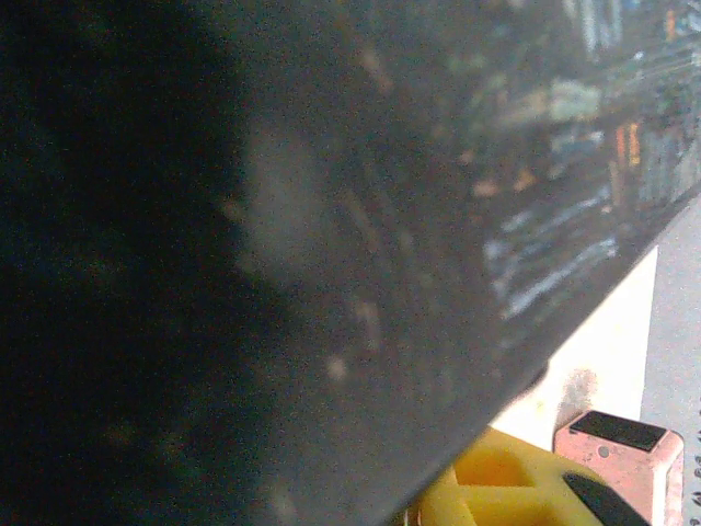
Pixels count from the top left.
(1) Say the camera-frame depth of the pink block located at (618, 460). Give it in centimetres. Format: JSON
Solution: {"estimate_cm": 23.2}
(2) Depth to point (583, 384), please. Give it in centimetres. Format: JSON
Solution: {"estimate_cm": 29.4}
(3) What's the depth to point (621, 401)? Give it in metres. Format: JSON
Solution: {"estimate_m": 0.367}
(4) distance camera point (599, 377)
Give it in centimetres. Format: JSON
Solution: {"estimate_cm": 31.9}
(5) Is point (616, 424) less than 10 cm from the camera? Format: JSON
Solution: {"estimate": false}
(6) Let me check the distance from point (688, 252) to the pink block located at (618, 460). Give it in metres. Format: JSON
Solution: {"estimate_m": 0.370}
